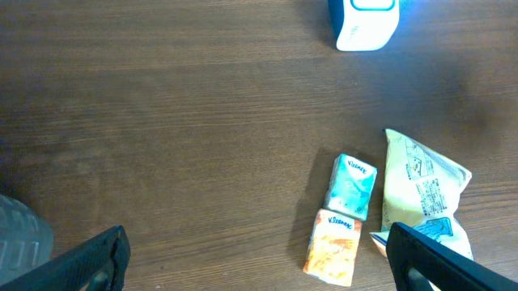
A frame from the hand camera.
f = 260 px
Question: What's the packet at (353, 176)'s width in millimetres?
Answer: 53

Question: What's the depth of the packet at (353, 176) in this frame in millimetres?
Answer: 335

